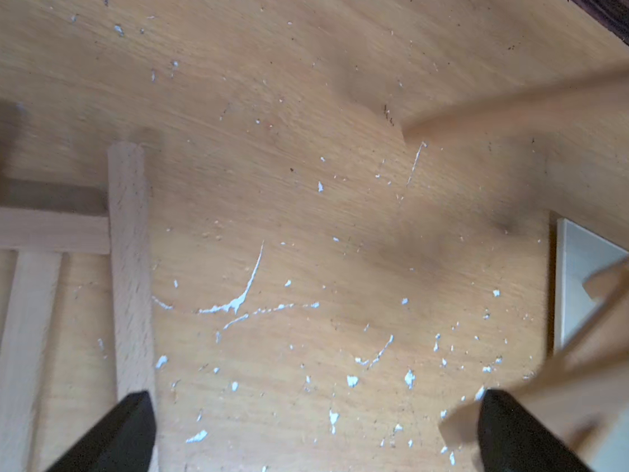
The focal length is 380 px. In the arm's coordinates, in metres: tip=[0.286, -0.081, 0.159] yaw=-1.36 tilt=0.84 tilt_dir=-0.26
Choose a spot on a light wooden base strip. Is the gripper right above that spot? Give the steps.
Light wooden base strip: at (18, 372)
Going straight down, the gripper lands at: (193, 349)
Offset right in the picture ≈ -0.083 m
Offset up in the picture ≈ -0.004 m
Picture right, in the arm's axes = (cos(yaw), sin(yaw)) = (cos(-1.36), sin(-1.36)) = (0.209, -0.978)
Picture up, in the arm's axes = (-sin(yaw), cos(yaw)) = (0.978, 0.209)
Move = offset right × picture right + offset up × picture up = -0.083 × (0.209, -0.978) + (-0.004) × (0.978, 0.209) = (-0.021, 0.080) m
Target = tip + move = (0.286, -0.081) + (-0.021, 0.080) = (0.265, -0.001) m
Length of the move = √((-0.021)² + 0.080²) = 0.083 m
Lined up (within 0.02 m)? 0.083 ≥ 0.02, so no
